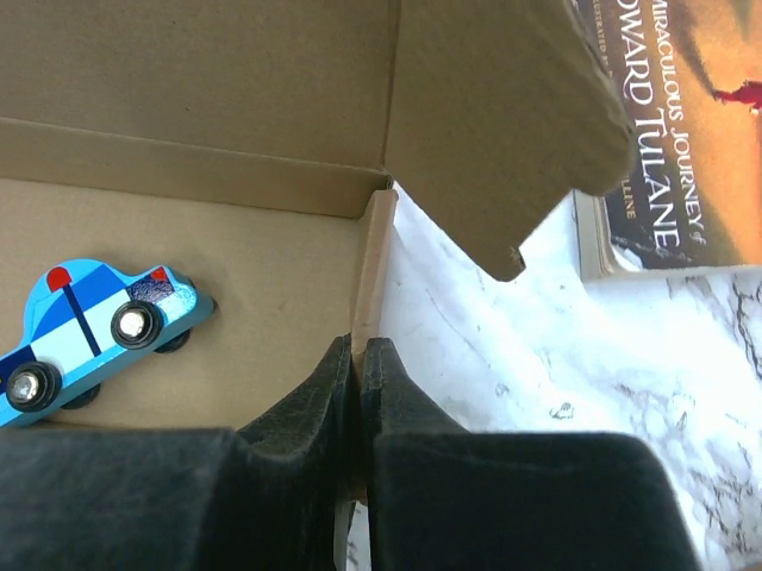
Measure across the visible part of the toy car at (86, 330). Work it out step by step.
Actual span ≈ 4.2 cm
Edges: (50, 270), (113, 374)
Span in pixels = sqrt((113 - 50)^2 + (374 - 270)^2) = 122 px
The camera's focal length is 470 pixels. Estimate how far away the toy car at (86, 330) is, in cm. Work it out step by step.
Depth = focal length * actual span / span in pixels = 470 * 4.2 / 122 = 16.2 cm
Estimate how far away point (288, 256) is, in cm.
18.0
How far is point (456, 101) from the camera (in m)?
0.090
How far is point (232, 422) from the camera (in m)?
0.175
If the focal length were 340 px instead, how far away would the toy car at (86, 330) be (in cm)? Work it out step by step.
Depth = focal length * actual span / span in pixels = 340 * 4.2 / 122 = 11.7 cm
